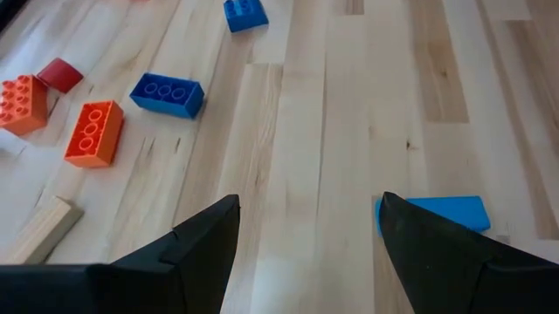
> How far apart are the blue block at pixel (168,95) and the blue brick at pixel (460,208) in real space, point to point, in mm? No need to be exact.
Just about 273 mm.
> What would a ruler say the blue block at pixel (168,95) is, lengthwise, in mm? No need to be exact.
Roughly 69 mm.
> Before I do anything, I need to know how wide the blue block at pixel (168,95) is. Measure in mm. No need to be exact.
Approximately 37 mm.
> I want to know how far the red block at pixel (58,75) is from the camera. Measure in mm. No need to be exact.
Around 315 mm.
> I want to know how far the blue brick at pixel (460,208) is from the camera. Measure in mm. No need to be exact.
Its depth is about 206 mm.
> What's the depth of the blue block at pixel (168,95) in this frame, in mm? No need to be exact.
Approximately 279 mm.
